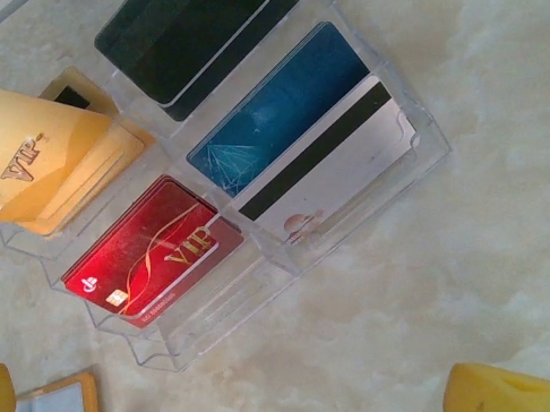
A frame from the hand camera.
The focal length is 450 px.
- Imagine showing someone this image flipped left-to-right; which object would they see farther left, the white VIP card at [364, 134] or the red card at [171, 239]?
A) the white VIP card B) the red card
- A)
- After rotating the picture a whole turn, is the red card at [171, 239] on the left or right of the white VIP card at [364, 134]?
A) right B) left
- B)
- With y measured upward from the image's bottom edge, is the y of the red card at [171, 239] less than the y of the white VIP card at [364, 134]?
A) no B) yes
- B)
